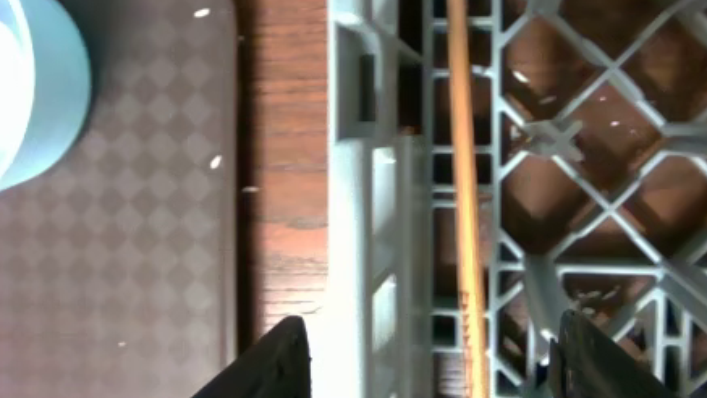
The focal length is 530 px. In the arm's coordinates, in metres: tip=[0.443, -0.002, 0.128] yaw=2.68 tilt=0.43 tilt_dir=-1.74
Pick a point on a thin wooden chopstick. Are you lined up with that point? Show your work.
Thin wooden chopstick: pixel (471, 290)
Going straight down, the gripper lands at: (459, 253)
Error right in the image ≈ 0.004 m
Error up in the image ≈ -0.013 m
Image right, in the arm's axes = (cos(yaw), sin(yaw)) = (cos(2.68), sin(2.68)) = (-0.895, 0.445)
Image up, in the arm's axes = (-sin(yaw), cos(yaw)) = (-0.445, -0.895)
Move = error right × image right + error up × image up = 0.004 × (-0.895, 0.445) + (-0.013) × (-0.445, -0.895) = (0.002, 0.013) m
Goal = tip + move = (0.443, -0.002) + (0.002, 0.013) = (0.445, 0.011) m
Length of the move = √(0.002² + 0.013²) = 0.013 m
Lined up (within 0.02 m)? 0.013 < 0.02, so yes
